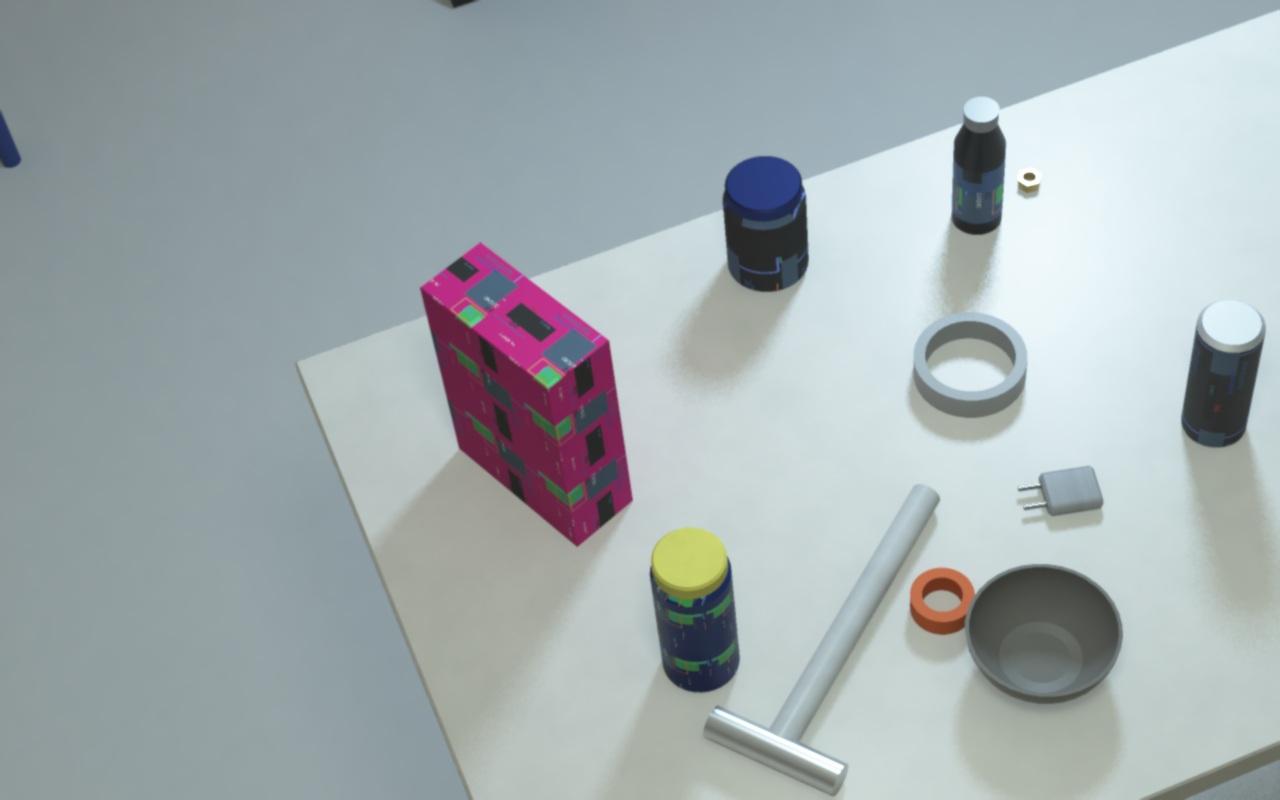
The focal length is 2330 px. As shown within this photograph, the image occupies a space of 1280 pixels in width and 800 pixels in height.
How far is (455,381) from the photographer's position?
1.883 meters

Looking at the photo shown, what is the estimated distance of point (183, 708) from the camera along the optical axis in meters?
2.773

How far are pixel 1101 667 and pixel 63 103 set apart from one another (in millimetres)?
2137

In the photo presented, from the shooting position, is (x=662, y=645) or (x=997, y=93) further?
(x=997, y=93)

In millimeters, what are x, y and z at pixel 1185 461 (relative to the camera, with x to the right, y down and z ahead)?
(447, 50, 1909)

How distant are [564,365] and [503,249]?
1.442 m

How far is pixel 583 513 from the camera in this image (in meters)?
1.883

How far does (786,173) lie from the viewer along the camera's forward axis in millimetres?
1995

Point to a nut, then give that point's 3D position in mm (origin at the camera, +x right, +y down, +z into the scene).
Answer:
(1029, 185), at (350, -193, 2095)

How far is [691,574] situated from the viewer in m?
1.704

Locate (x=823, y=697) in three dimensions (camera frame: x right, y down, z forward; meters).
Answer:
(0.140, 0.228, 1.785)

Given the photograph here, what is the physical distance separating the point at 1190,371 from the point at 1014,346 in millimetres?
160

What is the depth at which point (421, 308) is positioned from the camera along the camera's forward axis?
10.252 ft

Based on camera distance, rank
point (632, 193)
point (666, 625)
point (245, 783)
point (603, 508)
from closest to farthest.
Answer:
1. point (666, 625)
2. point (603, 508)
3. point (245, 783)
4. point (632, 193)

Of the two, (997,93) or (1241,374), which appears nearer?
(1241,374)

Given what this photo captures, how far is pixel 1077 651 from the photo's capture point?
1.803m

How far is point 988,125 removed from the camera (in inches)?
77.94

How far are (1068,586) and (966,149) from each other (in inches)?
16.20
